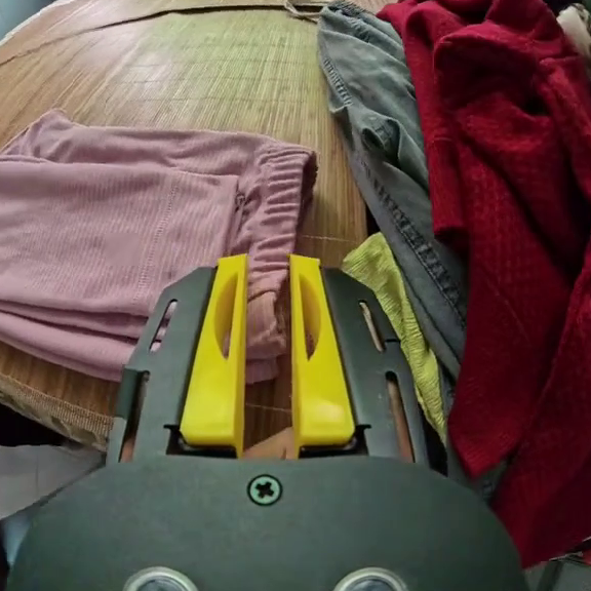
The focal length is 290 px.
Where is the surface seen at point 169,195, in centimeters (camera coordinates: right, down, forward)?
(-11.2, -8.9, 23.0)

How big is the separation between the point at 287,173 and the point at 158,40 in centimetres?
52.6

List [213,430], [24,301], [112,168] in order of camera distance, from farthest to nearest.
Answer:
[112,168] > [24,301] > [213,430]

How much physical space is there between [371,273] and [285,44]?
46.4 centimetres

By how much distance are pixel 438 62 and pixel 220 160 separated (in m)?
0.22

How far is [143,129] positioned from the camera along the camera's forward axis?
0.881 feet

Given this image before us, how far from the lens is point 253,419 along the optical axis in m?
0.20

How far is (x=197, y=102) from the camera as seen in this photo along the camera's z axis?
320 millimetres

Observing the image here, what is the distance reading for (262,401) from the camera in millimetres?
207

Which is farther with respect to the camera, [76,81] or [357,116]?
[76,81]

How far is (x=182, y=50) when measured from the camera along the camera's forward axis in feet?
1.24

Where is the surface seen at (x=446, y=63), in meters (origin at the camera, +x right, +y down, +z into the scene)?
(0.126, -0.181, 0.164)

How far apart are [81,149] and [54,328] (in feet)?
0.72

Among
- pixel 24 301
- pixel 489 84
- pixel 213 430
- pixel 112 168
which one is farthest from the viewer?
pixel 112 168

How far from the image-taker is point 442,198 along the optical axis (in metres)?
0.19

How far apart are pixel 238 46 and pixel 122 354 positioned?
0.53 meters

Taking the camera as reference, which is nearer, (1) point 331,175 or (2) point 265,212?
(2) point 265,212

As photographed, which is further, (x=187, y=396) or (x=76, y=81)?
(x=76, y=81)

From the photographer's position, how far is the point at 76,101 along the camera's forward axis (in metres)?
0.32

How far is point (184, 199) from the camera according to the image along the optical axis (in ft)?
0.75

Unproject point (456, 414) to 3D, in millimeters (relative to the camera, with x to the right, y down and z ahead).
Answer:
(114, 84, 177)

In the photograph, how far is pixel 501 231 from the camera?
0.509ft

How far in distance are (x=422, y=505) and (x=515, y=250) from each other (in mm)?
168
